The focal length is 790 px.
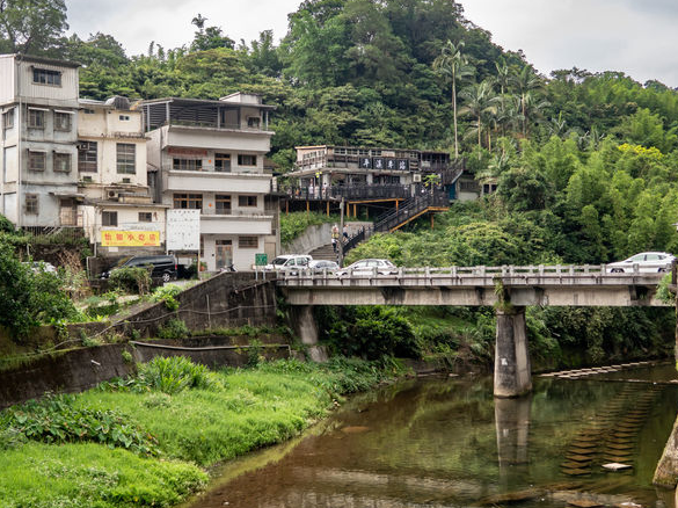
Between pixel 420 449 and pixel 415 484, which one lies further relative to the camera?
pixel 420 449

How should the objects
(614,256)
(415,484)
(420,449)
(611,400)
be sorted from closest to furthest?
(415,484) < (420,449) < (611,400) < (614,256)

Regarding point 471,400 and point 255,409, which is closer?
point 255,409

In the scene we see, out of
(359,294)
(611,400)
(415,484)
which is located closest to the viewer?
(415,484)

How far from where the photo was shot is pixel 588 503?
2217cm

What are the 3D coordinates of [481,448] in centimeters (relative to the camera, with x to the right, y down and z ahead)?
(542, 738, 2999)

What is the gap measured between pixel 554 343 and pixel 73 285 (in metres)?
31.5

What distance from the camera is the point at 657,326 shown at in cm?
6099

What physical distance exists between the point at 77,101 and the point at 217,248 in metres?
15.2

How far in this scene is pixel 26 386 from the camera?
26.4 metres

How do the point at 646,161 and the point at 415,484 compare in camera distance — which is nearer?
the point at 415,484

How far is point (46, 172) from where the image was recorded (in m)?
52.8

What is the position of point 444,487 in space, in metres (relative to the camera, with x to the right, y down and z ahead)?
(3.27, 7.23, 24.46)

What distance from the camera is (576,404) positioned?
3886cm

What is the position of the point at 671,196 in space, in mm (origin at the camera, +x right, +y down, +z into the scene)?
(27903, -4813, 65919)

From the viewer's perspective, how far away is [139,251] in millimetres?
49930

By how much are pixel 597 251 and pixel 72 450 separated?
178ft

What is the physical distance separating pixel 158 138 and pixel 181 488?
4177cm

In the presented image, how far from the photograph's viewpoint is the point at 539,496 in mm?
23077

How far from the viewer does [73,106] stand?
2109 inches

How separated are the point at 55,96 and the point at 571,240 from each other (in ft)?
142

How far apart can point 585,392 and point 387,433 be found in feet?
48.2

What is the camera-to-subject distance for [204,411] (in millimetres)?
29993
